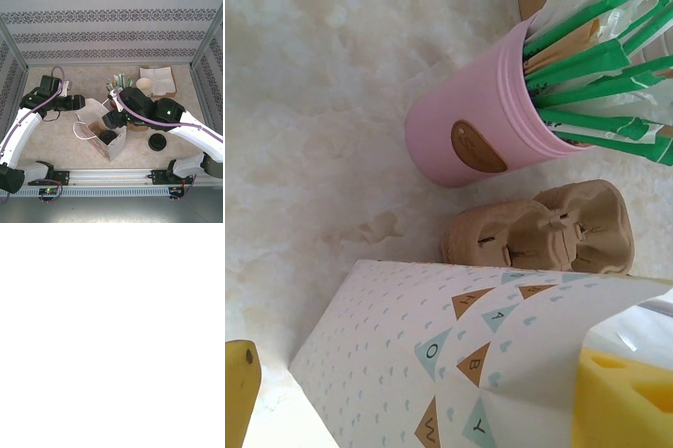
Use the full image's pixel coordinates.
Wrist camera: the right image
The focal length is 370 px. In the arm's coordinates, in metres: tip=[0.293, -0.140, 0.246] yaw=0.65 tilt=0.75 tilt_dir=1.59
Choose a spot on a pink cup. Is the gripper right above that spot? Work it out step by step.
Pink cup: at (478, 131)
Spot straight below the gripper: (265, 301)
Gap right in the picture: about 0.133 m
Gap up in the picture: about 0.132 m
Picture right, in the arm's axes = (cos(yaw), sin(yaw)) = (cos(0.65), sin(0.65)) = (0.796, 0.605)
Picture up, in the arm's axes = (-sin(yaw), cos(yaw)) = (-0.605, 0.796)
Move = gap right * picture right + gap up * picture up = 0.133 * (0.796, 0.605) + 0.132 * (-0.605, 0.796) = (0.026, 0.186) m
New position = tip + move = (0.293, -0.140) + (0.026, 0.186) = (0.319, 0.046) m
Distance to move = sqrt(0.026^2 + 0.186^2) = 0.188 m
Lined up (within 0.02 m)? 0.188 >= 0.02, so no
